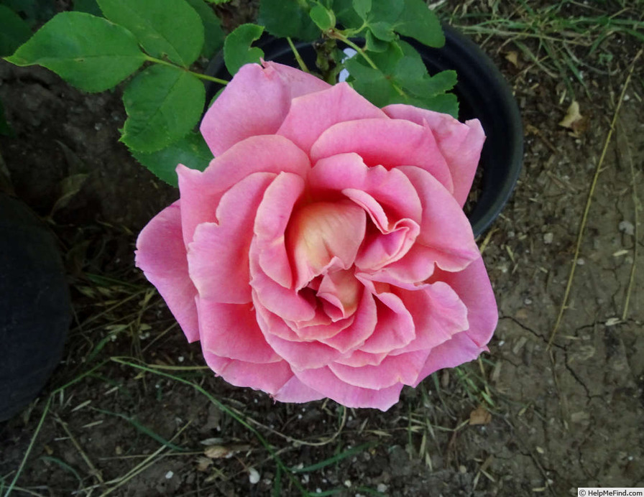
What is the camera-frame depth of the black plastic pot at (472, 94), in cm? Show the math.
Edges: (263, 35), (488, 227)
True size across the line of sight ≈ 17.2 cm
Apparent size = √((488 - 263)² + (227 - 35)²) = 296 px
Focal length ≈ 530 px
Depth = focal length × true size / apparent size = 530 × 17.2 / 296 = 30.8 cm
